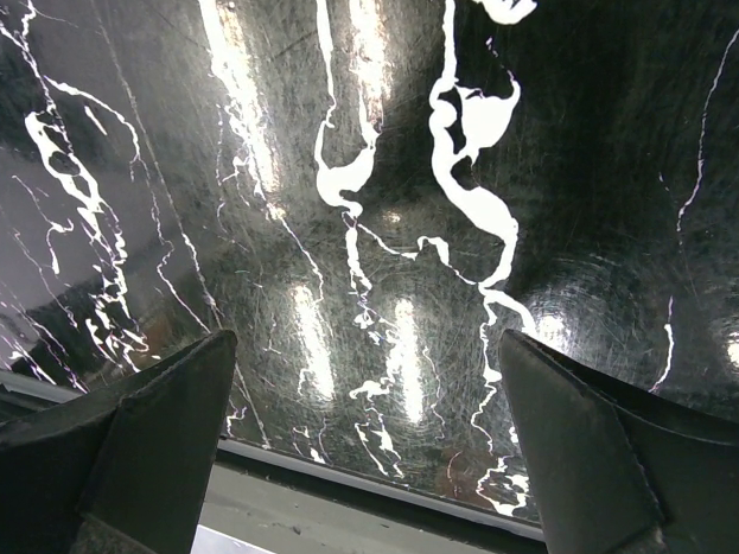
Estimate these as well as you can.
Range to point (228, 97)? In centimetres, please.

14.6

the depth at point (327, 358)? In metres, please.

0.208

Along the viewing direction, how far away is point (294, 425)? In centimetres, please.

25.5

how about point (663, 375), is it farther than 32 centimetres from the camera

nope

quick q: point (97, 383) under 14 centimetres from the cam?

nope

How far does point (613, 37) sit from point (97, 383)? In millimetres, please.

349

